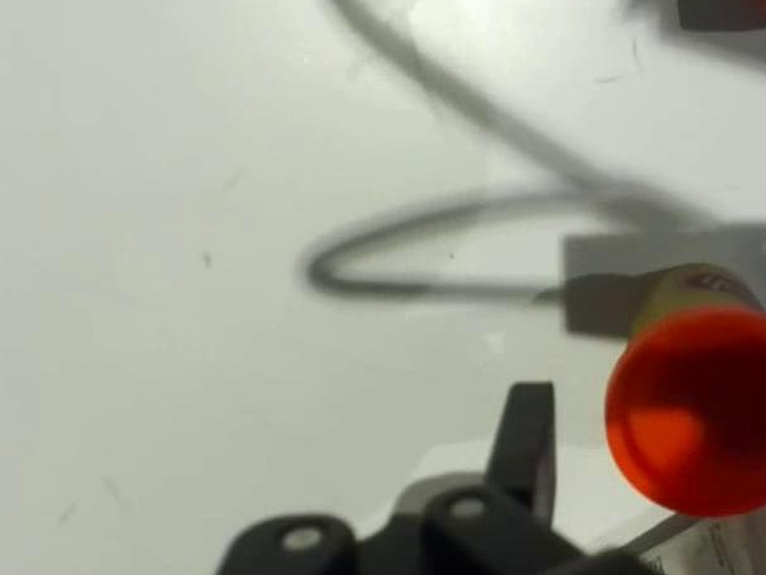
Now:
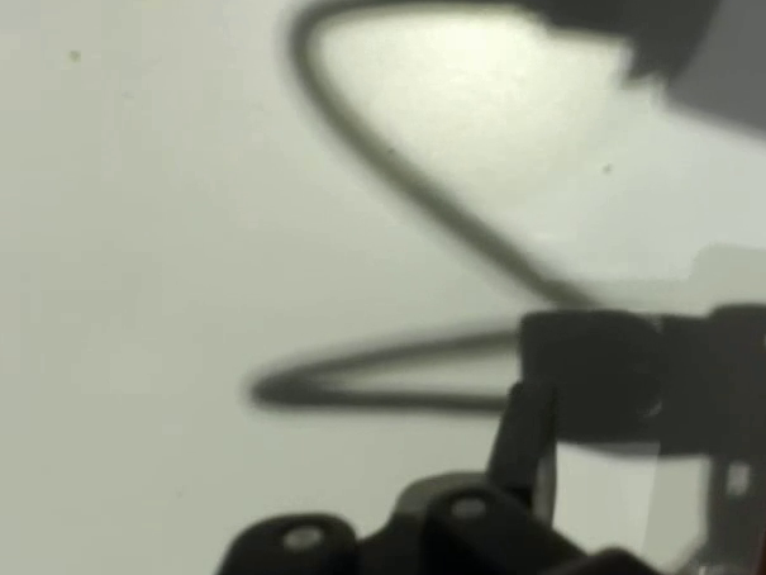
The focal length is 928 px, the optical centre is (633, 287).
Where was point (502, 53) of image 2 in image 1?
out of view
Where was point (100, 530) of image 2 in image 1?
[144, 7]
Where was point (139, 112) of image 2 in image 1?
out of view
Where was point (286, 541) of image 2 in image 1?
on the gripper
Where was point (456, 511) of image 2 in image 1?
on the gripper
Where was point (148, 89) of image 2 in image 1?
out of view
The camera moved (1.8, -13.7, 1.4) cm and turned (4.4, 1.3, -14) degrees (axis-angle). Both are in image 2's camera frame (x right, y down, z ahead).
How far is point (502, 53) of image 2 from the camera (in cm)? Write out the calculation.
Same point in image 1: out of view, so can't triangulate
Depth by eye ≈ 18.6 cm
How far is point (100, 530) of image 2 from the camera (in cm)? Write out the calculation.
Same point in image 1: (144, 7)
Lens distortion: small
Corrected for the turn = (144, 7) rotated by (-4.4, -1.3, 14) degrees = (202, -30)
Parallax in y = -30 - 530 = -560 px
Pixels from centre = -30 - 287 = -317 px
Depth = (focal length · move down - pixels from centre · move ahead) / parallax = (928 · (-13.7) - (-317) · 1.4) / (-560) = (-12713.6 - (-443.8)) / (-560) = -12269.8 / (-560) = 21.9 cm
